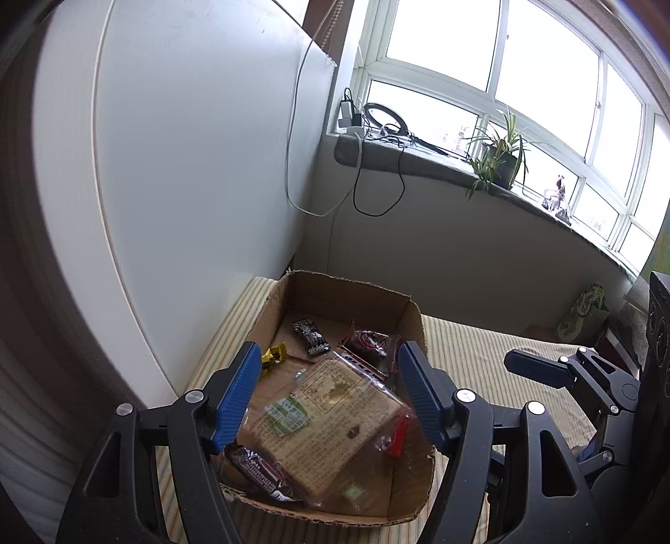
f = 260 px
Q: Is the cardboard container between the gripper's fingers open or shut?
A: Open
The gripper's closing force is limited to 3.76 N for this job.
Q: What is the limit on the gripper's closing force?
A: The closing force is limited to 3.76 N.
Q: Could you estimate how far the dark bar at (x=260, y=471) is from the camera, in cm? Leave out the unit.
A: 13.8
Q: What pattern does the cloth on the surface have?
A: It has a pattern of thin stripes.
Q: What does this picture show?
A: A black gripper with blue pads reaches toward a cardboard box of wrapped snacks on a striped cloth, near a bright window with a potted plant on the sill.
Q: Which is closest to the camera between the red snack bag at (x=371, y=341) and the potted plant at (x=498, y=157)?
A: red snack bag
